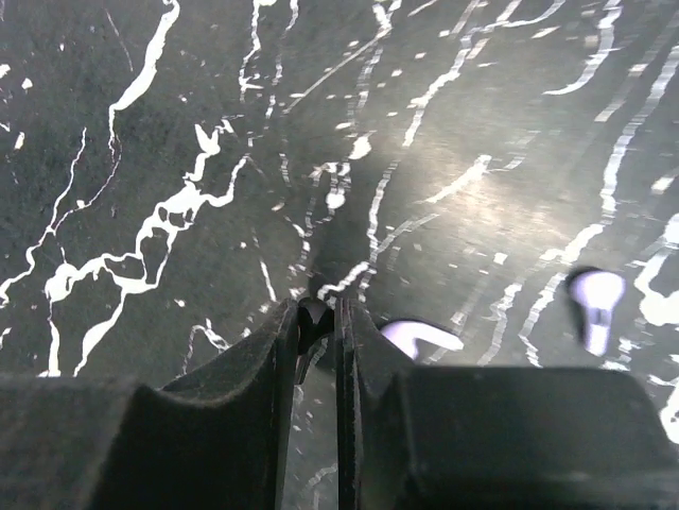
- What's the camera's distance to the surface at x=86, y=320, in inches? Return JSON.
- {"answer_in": 7.5}
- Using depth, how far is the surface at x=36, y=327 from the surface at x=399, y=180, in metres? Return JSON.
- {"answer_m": 0.180}
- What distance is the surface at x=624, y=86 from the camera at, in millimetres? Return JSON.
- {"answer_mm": 149}
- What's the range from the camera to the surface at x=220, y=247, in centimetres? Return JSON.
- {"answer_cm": 17.7}
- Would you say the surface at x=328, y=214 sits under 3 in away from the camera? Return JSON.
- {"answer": false}
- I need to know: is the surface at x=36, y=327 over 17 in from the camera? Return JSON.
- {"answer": false}
